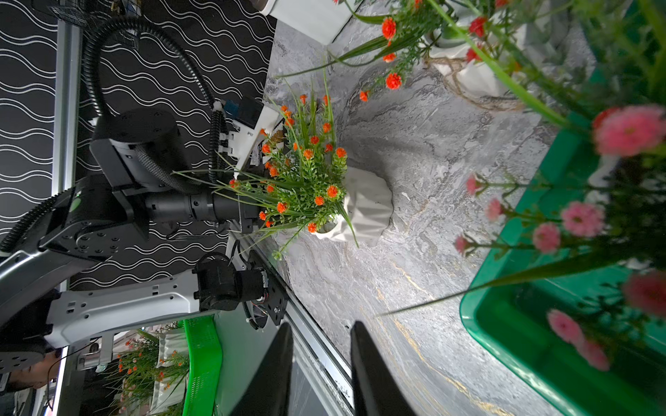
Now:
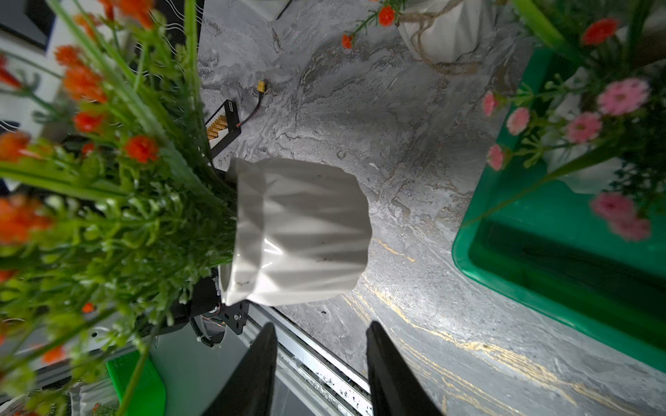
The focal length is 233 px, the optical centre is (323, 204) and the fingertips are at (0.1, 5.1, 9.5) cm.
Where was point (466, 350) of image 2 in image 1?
[480, 408]
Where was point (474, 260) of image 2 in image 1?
[482, 322]
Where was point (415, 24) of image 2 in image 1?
[446, 66]
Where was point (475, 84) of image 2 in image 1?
[523, 123]
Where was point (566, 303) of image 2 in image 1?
[578, 398]
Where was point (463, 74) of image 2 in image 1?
[510, 110]
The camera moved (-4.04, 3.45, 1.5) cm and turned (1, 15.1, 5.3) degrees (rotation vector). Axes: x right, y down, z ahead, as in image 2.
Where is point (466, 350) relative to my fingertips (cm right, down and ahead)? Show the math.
In image 1: (480, 408)
Lens distortion: small
Without the rotation = (480, 408) rotated by (-1, -15.1, -5.3) degrees = (419, 376)
Parallax in x = 419 - 466 = -47 px
Pixels from centre = 419 - 323 = 96 px
Depth = (focal length * move right - pixels from centre * move ahead) / parallax = (233 * (-4.04) - 96 * 1.5) / (-47) = (-941.32 - 144) / (-47) = -1085.32 / (-47) = 23.1 cm
Right of the camera ≈ 14.2 cm
Down from the camera ≈ 13.6 cm
Offset = (right, down, depth) - fingertips = (14.2, 13.6, 23.1) - (0.1, 5.1, 9.5) = (14.1, 8.5, 13.6) cm
Between the fingers? no
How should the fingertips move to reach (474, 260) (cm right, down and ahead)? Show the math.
In image 1: (482, 322)
Lens distortion: small
Without the rotation = (482, 322) rotated by (-1, -15.1, -5.3) degrees = (414, 301)
Parallax in x = 414 - 474 = -60 px
Pixels from centre = 414 - 323 = 91 px
Depth = (focal length * move right - pixels from centre * move ahead) / parallax = (233 * (-4.04) - 91 * 1.5) / (-60) = (-941.32 - 136.5) / (-60) = -1077.82 / (-60) = 18.0 cm
Right of the camera ≈ 11.7 cm
Down from the camera ≈ 4.0 cm
Offset = (right, down, depth) - fingertips = (11.7, 4.0, 18.0) - (0.1, 5.1, 9.5) = (11.6, -1.1, 8.5) cm
Between the fingers? no
